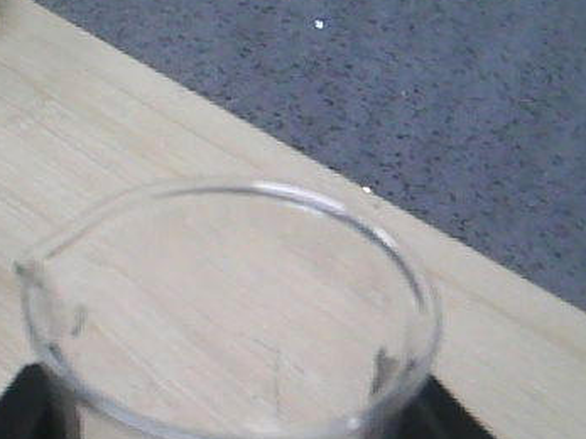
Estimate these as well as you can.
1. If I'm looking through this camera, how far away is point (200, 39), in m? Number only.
0.34
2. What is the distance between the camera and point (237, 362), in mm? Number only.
144
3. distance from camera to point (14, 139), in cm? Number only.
26
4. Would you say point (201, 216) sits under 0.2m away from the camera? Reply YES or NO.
YES
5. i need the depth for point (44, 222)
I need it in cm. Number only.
24
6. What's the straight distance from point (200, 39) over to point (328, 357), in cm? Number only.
23
